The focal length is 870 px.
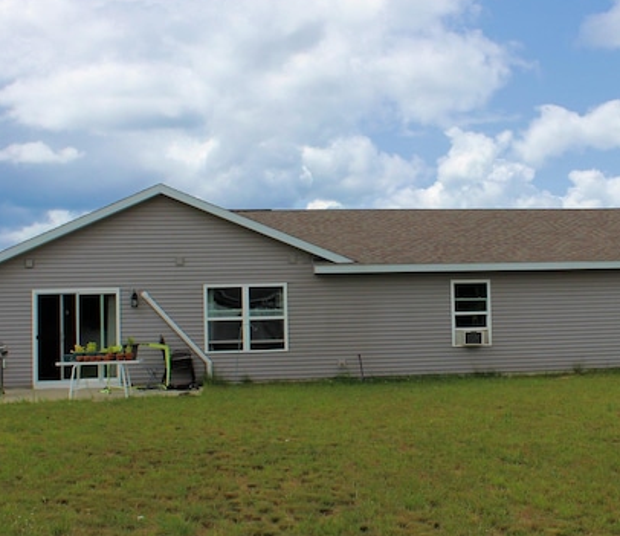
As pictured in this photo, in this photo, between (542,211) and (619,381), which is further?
(542,211)

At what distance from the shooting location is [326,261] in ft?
56.9

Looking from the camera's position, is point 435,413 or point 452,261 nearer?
point 435,413

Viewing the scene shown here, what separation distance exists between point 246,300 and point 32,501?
1029 centimetres

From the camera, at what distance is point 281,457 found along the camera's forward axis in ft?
28.5

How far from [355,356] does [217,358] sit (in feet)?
9.12

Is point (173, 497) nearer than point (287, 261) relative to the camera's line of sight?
Yes

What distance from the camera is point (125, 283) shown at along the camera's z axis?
16716 millimetres

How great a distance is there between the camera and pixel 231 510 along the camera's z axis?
263 inches

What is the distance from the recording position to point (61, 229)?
1621 cm

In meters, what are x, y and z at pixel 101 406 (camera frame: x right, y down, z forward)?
(-3.16, 2.11, 13.08)

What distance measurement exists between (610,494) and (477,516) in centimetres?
133

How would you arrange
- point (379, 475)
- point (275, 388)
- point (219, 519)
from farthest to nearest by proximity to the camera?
point (275, 388) > point (379, 475) > point (219, 519)

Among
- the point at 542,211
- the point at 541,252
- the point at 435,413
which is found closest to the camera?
the point at 435,413

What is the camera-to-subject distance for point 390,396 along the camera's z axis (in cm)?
1403

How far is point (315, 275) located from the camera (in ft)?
57.2

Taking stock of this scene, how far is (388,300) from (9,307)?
7.44m

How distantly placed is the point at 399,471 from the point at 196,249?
384 inches

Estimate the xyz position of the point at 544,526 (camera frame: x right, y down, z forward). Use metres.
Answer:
(1.65, 1.81, 6.16)

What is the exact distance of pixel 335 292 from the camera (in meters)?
17.5

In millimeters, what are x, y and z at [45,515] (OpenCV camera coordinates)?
(-2013, 1879, 6561)

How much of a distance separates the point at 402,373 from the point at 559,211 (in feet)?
23.9

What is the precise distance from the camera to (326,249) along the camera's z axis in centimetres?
1734
